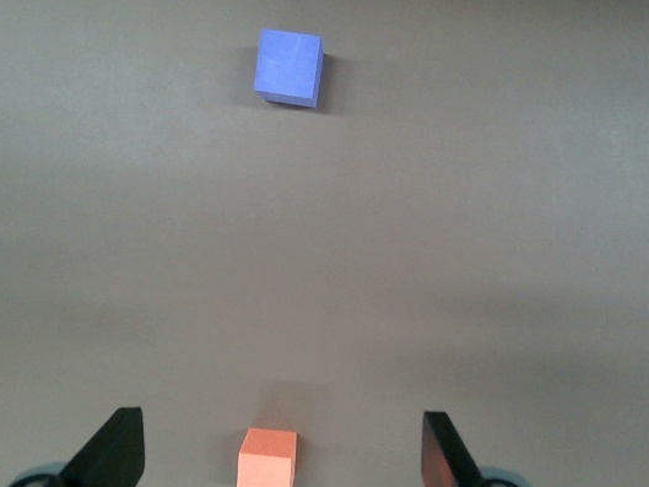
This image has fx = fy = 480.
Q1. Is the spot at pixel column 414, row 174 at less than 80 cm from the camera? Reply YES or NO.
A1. YES

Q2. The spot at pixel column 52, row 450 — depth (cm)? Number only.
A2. 60.1

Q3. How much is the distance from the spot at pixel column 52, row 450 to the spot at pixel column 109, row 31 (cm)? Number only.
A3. 52.4

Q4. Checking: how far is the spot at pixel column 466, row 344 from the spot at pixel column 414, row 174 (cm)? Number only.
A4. 20.9

